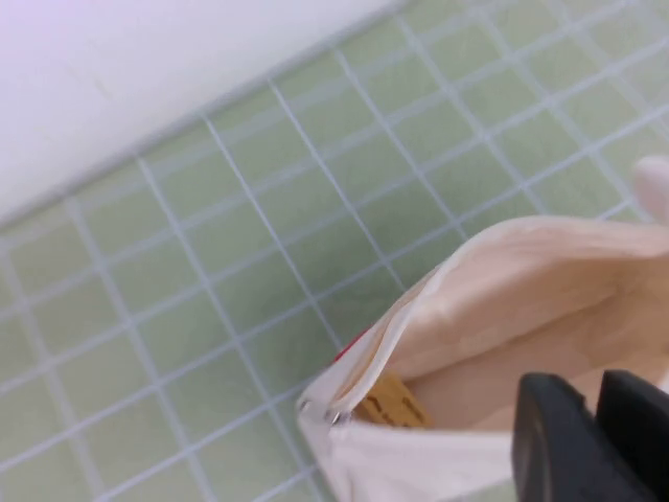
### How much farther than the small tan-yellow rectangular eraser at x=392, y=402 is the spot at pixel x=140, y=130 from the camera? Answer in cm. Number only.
6.5

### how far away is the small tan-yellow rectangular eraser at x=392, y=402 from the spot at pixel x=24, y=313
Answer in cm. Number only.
20.9

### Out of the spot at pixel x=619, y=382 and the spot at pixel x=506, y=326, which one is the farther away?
spot at pixel x=506, y=326

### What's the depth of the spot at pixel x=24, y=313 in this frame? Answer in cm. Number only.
35.7

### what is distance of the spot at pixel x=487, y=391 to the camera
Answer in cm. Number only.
34.5

